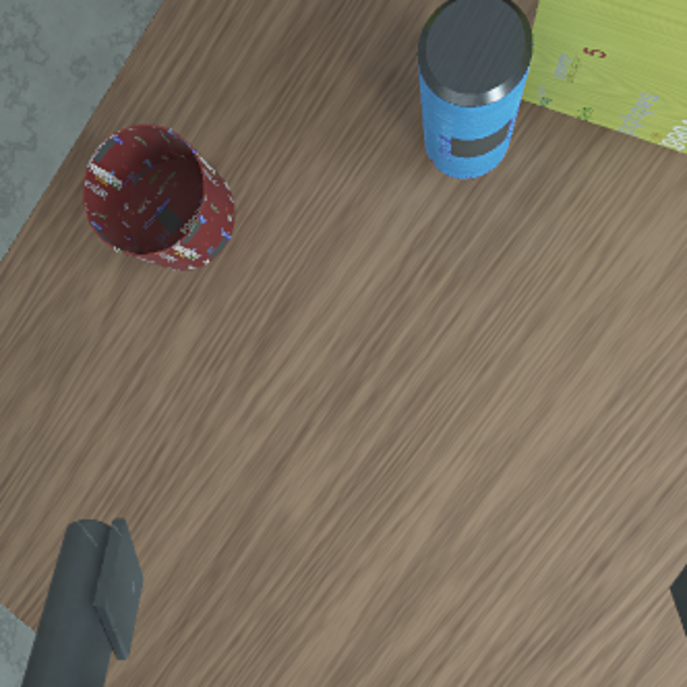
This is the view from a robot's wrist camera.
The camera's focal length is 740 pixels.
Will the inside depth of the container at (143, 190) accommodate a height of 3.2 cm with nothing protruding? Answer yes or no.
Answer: yes
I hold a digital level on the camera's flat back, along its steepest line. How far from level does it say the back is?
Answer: 8°
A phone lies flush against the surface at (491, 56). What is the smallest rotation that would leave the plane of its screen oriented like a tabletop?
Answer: 0°
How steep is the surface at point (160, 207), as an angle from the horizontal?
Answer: 0°
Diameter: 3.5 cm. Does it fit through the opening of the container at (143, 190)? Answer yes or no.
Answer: yes
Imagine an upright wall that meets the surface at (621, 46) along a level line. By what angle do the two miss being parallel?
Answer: 0°
